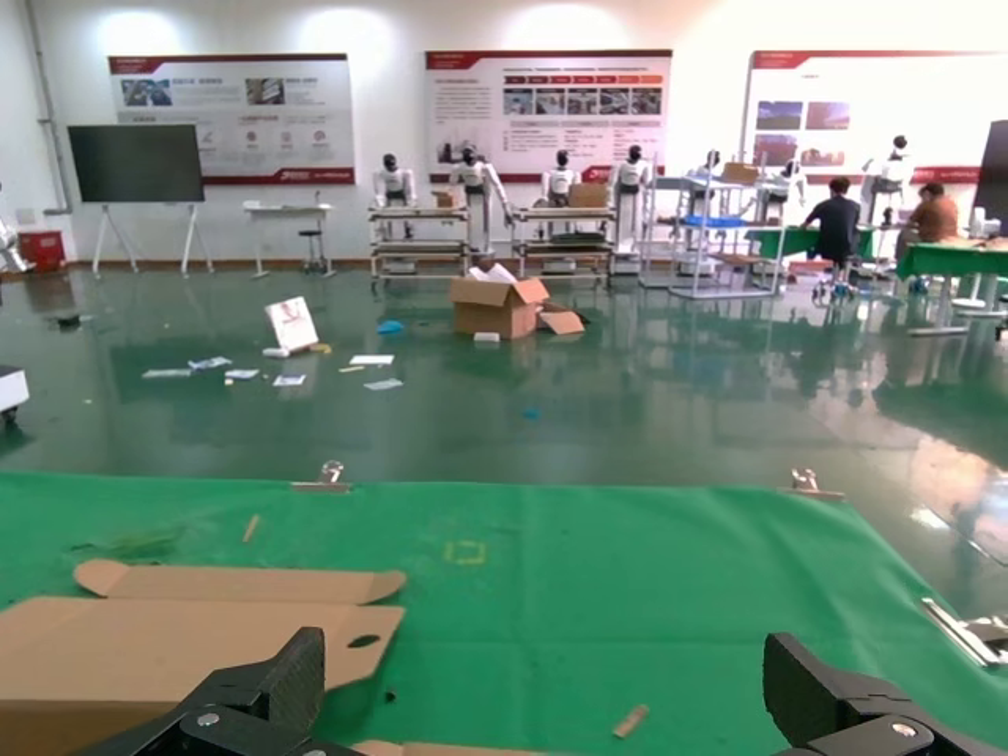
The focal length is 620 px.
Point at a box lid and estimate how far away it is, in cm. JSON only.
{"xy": [111, 578], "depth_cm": 56.9}
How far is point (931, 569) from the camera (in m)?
2.045
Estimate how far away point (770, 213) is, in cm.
635.1
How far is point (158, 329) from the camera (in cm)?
469.1
